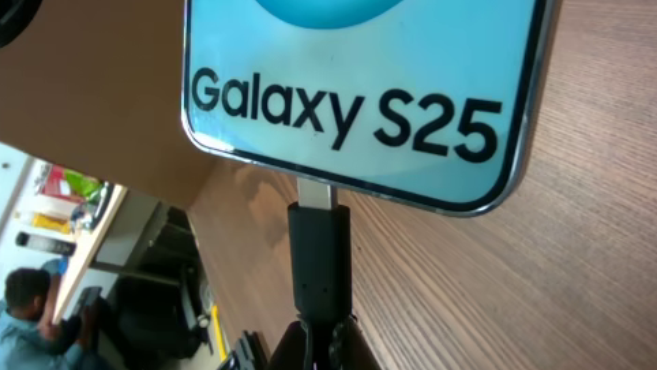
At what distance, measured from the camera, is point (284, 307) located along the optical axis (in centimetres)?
53.5

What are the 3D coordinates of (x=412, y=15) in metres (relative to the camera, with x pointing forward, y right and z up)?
(0.064, 0.012, 0.025)

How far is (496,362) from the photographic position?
31.9 cm

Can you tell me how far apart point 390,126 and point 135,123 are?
2.541 ft

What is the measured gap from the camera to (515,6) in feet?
0.19

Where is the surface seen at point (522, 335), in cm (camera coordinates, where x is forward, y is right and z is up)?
(31.0, 13.6, -10.5)

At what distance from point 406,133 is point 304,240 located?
31mm

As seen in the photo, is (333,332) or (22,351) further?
(22,351)

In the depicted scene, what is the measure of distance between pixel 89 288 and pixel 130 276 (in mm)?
206

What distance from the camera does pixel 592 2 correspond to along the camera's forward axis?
0.35m

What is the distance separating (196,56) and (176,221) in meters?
2.43

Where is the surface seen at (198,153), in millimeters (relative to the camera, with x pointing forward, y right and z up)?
(829, -245, 59)

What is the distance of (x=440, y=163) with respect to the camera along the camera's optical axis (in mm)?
65

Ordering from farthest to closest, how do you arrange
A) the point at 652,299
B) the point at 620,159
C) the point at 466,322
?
the point at 466,322, the point at 620,159, the point at 652,299

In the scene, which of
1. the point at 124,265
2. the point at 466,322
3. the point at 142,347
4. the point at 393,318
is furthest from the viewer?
the point at 124,265

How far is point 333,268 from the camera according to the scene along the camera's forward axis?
8.6 cm

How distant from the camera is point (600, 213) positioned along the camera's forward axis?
0.30 m

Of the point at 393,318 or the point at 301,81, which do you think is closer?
the point at 301,81

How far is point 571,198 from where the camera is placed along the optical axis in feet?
1.03

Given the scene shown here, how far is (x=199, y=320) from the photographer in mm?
2166

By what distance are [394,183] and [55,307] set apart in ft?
7.53

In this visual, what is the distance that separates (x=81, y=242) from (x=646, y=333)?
7.074 feet
